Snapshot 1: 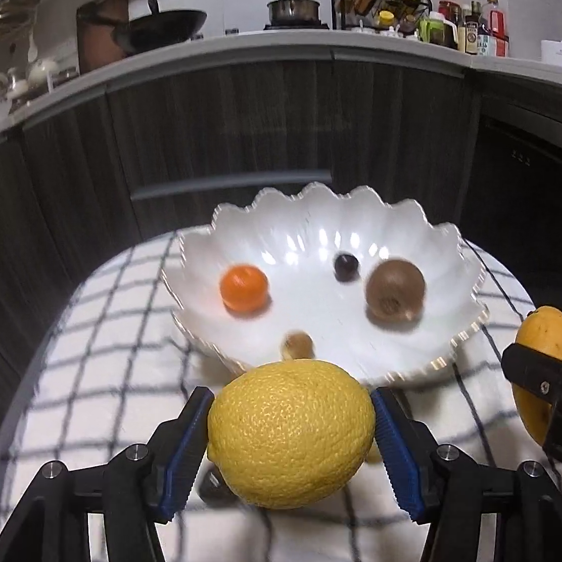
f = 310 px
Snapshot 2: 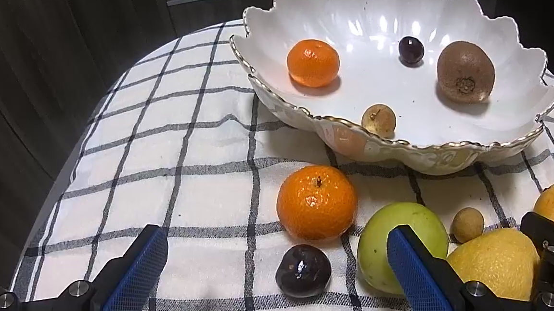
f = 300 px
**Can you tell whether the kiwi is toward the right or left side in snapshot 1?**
right

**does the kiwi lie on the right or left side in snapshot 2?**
right

